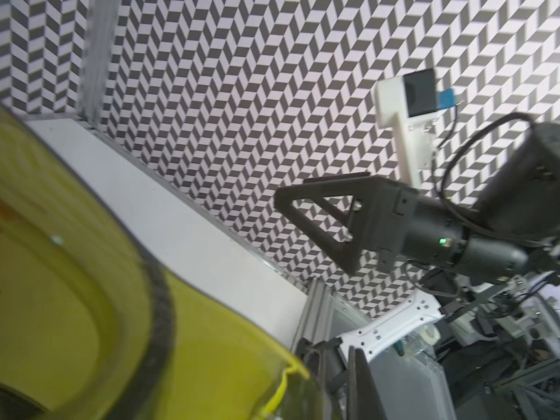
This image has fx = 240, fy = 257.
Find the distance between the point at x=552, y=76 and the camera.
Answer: about 391 mm
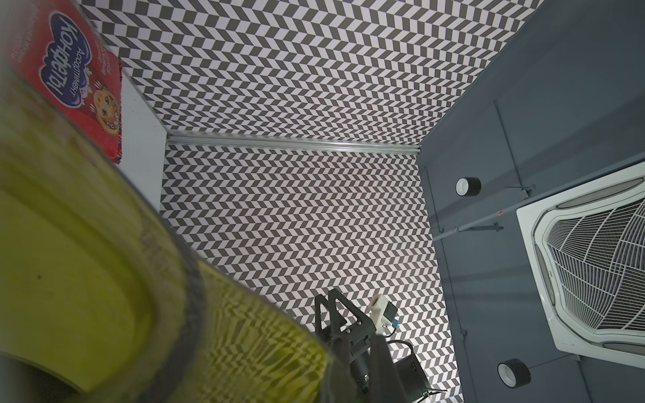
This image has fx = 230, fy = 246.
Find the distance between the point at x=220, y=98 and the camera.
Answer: about 634 mm
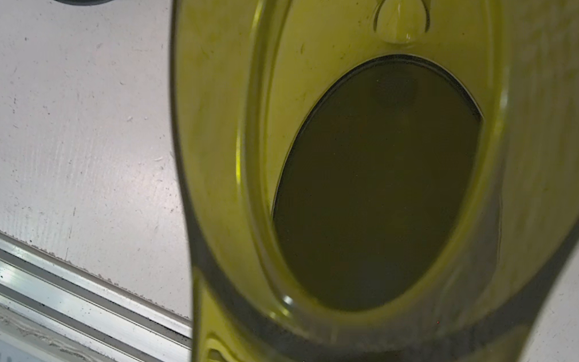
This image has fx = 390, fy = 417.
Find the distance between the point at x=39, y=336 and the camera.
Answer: about 295 mm
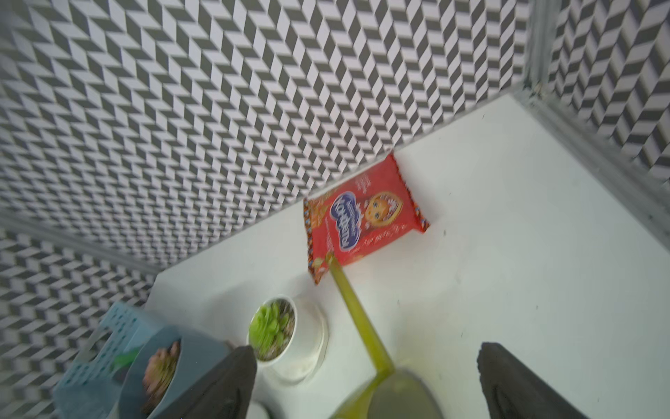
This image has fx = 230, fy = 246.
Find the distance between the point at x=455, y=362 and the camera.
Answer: about 299 mm
